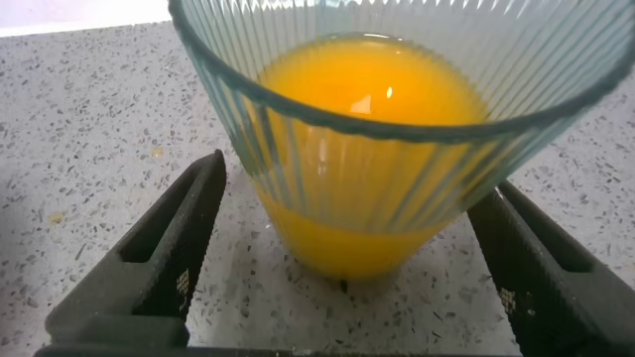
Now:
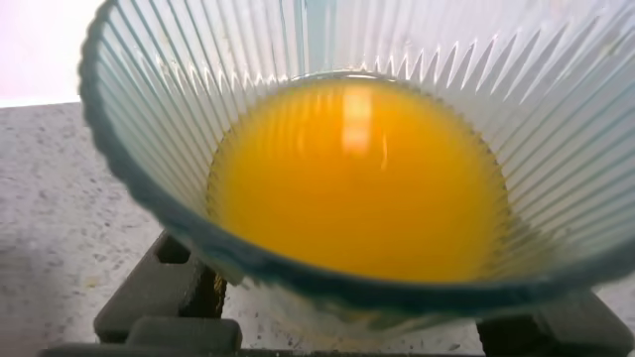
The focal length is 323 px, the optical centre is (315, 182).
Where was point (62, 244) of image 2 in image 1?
[24, 178]
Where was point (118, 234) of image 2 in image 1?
[89, 166]
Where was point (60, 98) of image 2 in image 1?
[26, 29]
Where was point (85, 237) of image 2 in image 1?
[52, 170]
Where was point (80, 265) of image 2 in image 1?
[45, 199]
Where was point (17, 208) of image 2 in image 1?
out of view
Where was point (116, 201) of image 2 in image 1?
[88, 133]
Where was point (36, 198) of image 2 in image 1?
out of view
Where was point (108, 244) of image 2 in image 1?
[77, 177]
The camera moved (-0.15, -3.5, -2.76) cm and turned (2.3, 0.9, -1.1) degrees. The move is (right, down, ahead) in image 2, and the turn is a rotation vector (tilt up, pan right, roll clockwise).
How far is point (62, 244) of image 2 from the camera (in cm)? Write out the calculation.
In image 1: (24, 178)
Lens distortion: small
With the camera's turn undone = (24, 178) rotated by (-2.3, -0.9, 1.1) degrees = (15, 185)
Parallax in y = 185 - 244 = -59 px
Pixels from centre = 185 - 182 = 3 px
Depth = (focal length * move down - pixels from centre * move ahead) / parallax = (323 * (-3.5) - 3 * (-2.76)) / (-59) = (-1130.5 - (-8.28)) / (-59) = -1122.22 / (-59) = 19.0 cm
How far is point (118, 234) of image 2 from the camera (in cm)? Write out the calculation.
In image 1: (89, 166)
Lens distortion: small
With the camera's turn undone = (89, 166) rotated by (-2.3, -0.9, 1.1) degrees = (82, 174)
Parallax in y = 174 - 234 = -60 px
Pixels from centre = 174 - 182 = -8 px
Depth = (focal length * move down - pixels from centre * move ahead) / parallax = (323 * (-3.5) - (-8) * (-2.76)) / (-60) = (-1130.5 - 22.08) / (-60) = -1152.58 / (-60) = 19.2 cm
